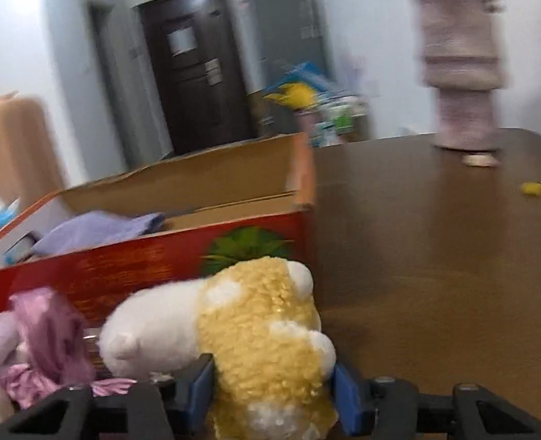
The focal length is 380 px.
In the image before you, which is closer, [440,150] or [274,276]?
[274,276]

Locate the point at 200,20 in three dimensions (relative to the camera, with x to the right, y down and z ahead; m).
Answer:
(-0.833, -2.448, 4.182)

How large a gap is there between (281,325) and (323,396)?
29 mm

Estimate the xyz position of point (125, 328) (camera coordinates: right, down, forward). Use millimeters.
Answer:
(-70, 50, 169)

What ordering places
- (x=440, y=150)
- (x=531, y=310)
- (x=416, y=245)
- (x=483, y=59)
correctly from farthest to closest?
(x=440, y=150), (x=483, y=59), (x=416, y=245), (x=531, y=310)

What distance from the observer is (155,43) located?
425.5 centimetres

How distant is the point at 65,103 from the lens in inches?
97.19

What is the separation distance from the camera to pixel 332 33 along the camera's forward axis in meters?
2.471

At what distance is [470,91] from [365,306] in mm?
395

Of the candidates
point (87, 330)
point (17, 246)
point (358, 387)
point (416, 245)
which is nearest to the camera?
point (358, 387)

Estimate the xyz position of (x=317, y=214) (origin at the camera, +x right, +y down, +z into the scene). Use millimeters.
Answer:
(46, -5, 376)

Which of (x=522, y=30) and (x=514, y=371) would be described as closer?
(x=514, y=371)

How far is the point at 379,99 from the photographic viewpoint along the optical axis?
1.719 metres

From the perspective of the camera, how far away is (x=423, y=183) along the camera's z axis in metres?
0.407

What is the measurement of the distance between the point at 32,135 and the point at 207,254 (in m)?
0.523

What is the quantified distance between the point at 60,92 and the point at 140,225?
8.686 ft

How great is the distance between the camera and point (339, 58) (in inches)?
95.46

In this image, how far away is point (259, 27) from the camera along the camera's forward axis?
8.934ft

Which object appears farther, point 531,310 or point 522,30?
point 522,30

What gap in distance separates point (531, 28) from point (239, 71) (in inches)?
167.93

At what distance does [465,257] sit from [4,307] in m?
0.365

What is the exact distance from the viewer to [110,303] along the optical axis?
24.4 cm

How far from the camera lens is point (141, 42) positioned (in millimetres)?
4229
